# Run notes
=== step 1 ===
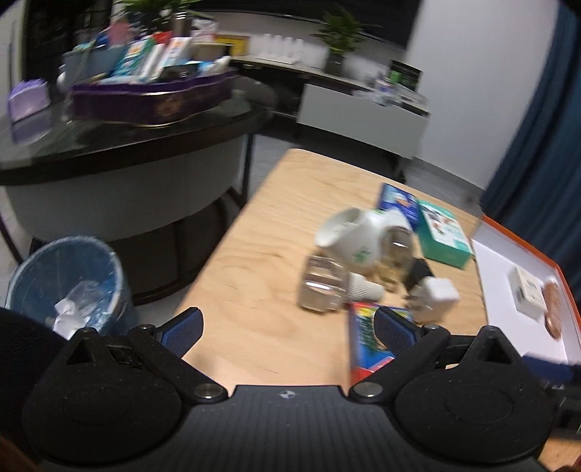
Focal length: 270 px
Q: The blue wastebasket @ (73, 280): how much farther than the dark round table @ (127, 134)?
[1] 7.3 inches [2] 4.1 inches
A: [2] 4.1 inches
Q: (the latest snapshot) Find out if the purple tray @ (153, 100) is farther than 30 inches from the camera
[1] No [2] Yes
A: [1] No
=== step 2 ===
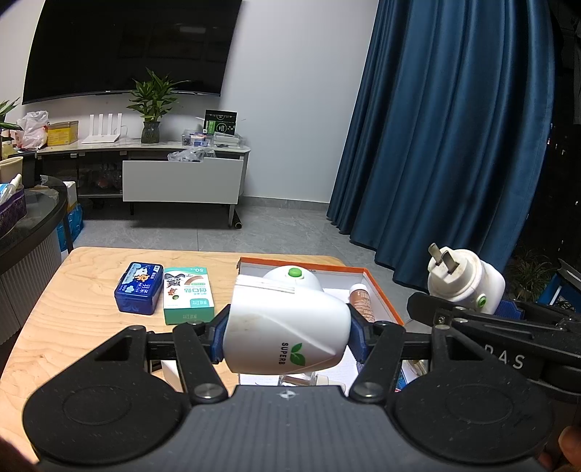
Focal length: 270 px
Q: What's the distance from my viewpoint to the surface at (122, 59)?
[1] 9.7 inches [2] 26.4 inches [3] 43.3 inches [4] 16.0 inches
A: [3] 43.3 inches
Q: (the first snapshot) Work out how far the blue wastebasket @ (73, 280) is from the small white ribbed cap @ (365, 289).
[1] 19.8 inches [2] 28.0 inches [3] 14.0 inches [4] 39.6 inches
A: [1] 19.8 inches
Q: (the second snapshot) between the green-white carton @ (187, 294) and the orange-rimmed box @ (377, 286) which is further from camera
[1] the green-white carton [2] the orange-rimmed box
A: [2] the orange-rimmed box
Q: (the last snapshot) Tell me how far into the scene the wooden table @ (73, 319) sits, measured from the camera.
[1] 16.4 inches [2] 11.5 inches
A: [2] 11.5 inches
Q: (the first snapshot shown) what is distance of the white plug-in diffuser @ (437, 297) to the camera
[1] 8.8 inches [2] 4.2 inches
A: [1] 8.8 inches
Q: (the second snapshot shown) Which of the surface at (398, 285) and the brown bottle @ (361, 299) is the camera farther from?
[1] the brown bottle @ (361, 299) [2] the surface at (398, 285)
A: [2] the surface at (398, 285)
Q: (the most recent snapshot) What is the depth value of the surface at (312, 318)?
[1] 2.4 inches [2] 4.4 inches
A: [2] 4.4 inches
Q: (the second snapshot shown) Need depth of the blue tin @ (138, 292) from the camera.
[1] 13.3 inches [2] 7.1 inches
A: [1] 13.3 inches
